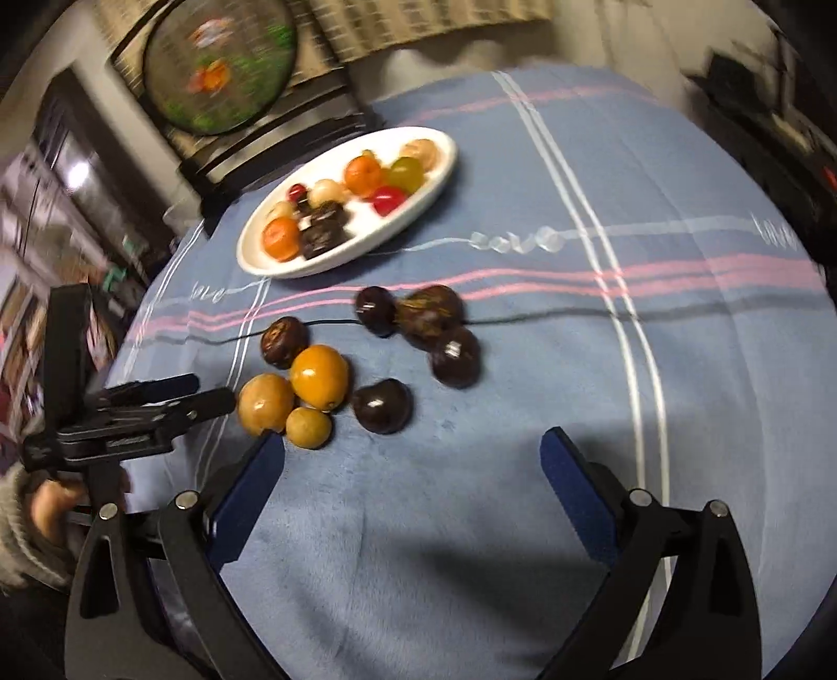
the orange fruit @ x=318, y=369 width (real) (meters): 0.04
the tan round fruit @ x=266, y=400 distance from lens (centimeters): 19
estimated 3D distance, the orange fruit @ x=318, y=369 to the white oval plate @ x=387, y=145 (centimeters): 31
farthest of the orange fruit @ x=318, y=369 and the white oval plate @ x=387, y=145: white oval plate
